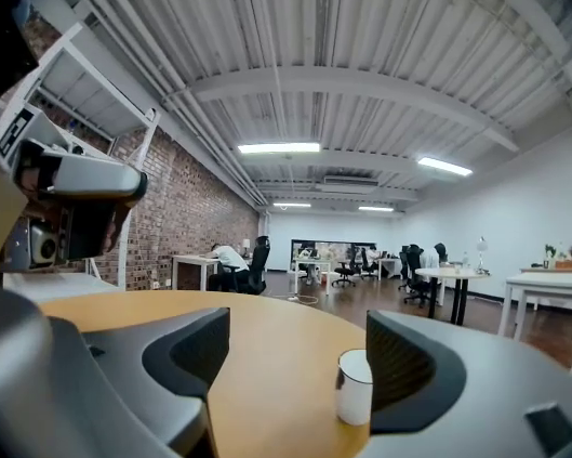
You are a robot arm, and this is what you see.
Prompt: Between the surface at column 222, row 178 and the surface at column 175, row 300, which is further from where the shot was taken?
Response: The surface at column 222, row 178

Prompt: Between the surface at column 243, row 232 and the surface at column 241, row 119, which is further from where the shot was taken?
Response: The surface at column 243, row 232

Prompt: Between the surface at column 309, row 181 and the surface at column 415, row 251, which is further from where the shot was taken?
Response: The surface at column 309, row 181

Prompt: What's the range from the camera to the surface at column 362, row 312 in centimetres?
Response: Approx. 222 cm

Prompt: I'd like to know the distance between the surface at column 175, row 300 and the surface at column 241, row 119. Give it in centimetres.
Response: Approx. 273 cm

